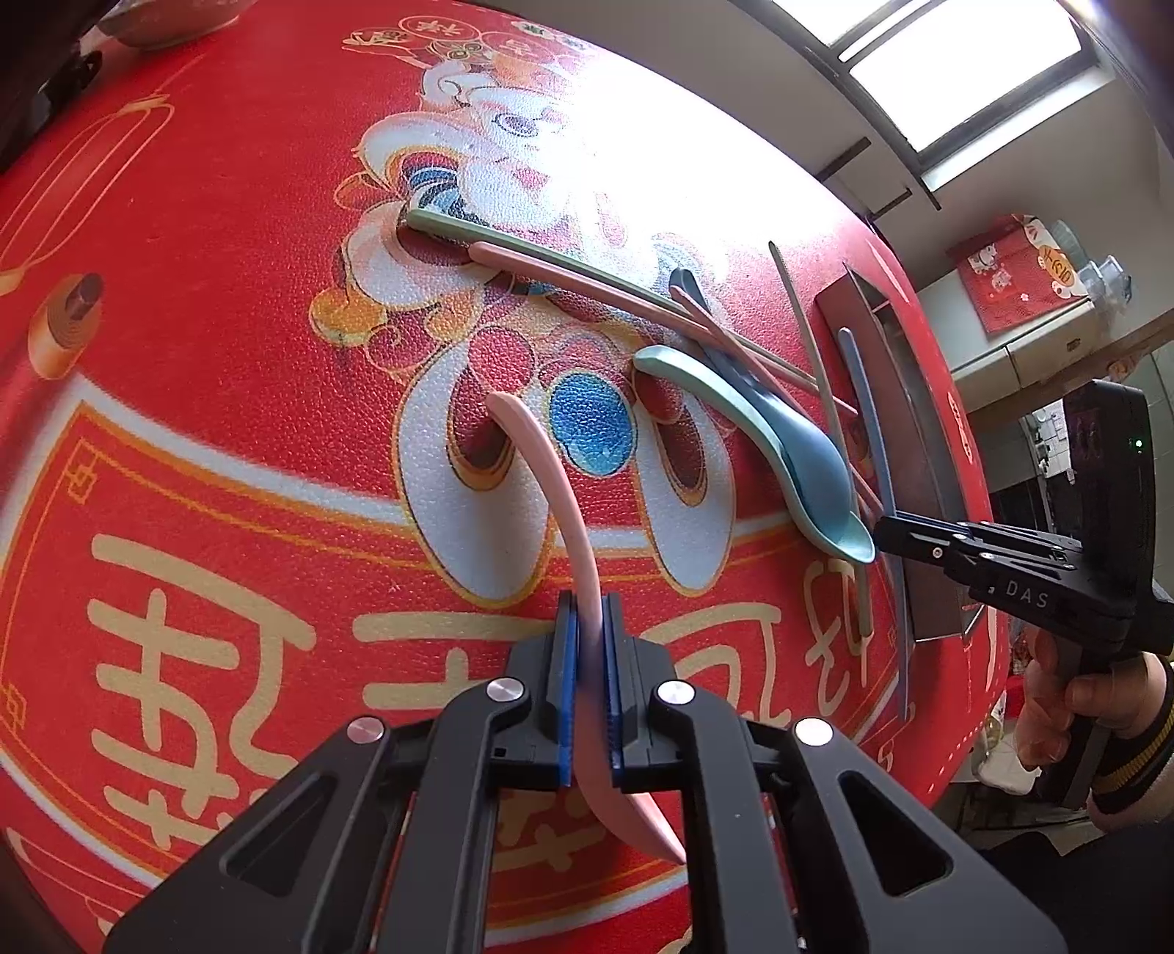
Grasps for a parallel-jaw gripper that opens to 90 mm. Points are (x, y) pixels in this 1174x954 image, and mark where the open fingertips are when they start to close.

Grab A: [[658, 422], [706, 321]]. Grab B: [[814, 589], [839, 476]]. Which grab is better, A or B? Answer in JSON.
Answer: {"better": "A", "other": "off_balance"}

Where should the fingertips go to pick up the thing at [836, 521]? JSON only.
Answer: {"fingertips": [[704, 474], [754, 351]]}

